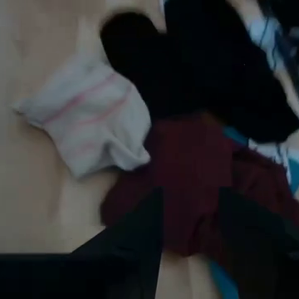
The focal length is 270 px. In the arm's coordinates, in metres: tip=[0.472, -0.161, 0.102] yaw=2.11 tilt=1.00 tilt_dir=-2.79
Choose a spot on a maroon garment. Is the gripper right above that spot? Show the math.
Maroon garment: pixel (207, 166)
Going straight down, the gripper lands at: (146, 255)
Error right in the picture ~ 0.033 m
Error up in the picture ~ 0.054 m
Picture right, in the arm's axes = (cos(yaw), sin(yaw)) = (cos(2.11), sin(2.11)) = (-0.513, 0.858)
Picture up, in the arm's axes = (-sin(yaw), cos(yaw)) = (-0.858, -0.513)
Move = error right * picture right + error up * picture up = 0.033 * (-0.513, 0.858) + 0.054 * (-0.858, -0.513) = (-0.063, 0.001) m
Target = tip + move = (0.472, -0.161) + (-0.063, 0.001) = (0.409, -0.160) m
Length of the move = sqrt((-0.063)**2 + 0.001**2) = 0.063 m
Lined up (within 0.02 m)? 0.063 >= 0.02, so no
